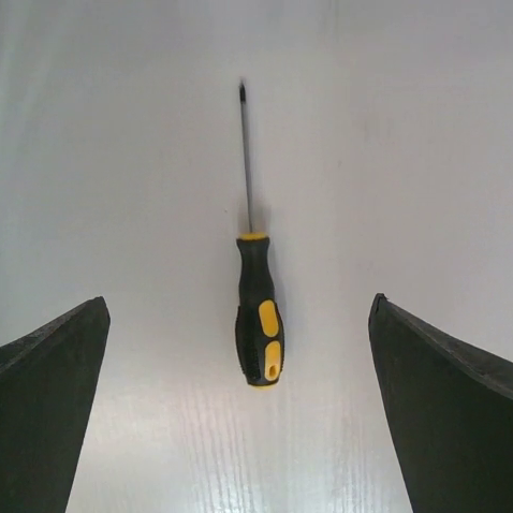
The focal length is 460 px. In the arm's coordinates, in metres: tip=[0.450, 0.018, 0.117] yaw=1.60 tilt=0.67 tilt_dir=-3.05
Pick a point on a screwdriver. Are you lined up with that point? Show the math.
Screwdriver: at (259, 321)
Going straight down, the gripper lands at: (246, 250)
Gap right in the picture ≈ 0.007 m
Gap up in the picture ≈ -0.036 m
Picture right, in the arm's axes = (cos(yaw), sin(yaw)) = (cos(1.60), sin(1.60)) = (-0.029, 1.000)
Picture up, in the arm's axes = (-sin(yaw), cos(yaw)) = (-1.000, -0.029)
Move = gap right * picture right + gap up * picture up = 0.007 * (-0.029, 1.000) + (-0.036) * (-1.000, -0.029) = (0.036, 0.008) m
Goal = tip + move = (0.450, 0.018) + (0.036, 0.008) = (0.486, 0.026) m
Distance to move = sqrt(0.036^2 + 0.008^2) = 0.037 m
Lined up (within 0.02 m)? 0.037 >= 0.02, so no
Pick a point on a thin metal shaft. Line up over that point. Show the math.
Thin metal shaft: at (243, 99)
Going straight down, the gripper lands at: (246, 250)
Gap right in the picture ≈ -0.003 m
Gap up in the picture ≈ 0.075 m
Picture right, in the arm's axes = (cos(yaw), sin(yaw)) = (cos(1.60), sin(1.60)) = (-0.029, 1.000)
Picture up, in the arm's axes = (-sin(yaw), cos(yaw)) = (-1.000, -0.029)
Move = gap right * picture right + gap up * picture up = -0.003 * (-0.029, 1.000) + 0.075 * (-1.000, -0.029) = (-0.075, -0.005) m
Goal = tip + move = (0.450, 0.018) + (-0.075, -0.005) = (0.375, 0.013) m
Distance to move = sqrt((-0.075)^2 + (-0.005)^2) = 0.075 m
Lined up before the move (within 0.02 m)? 0.075 >= 0.02, so no
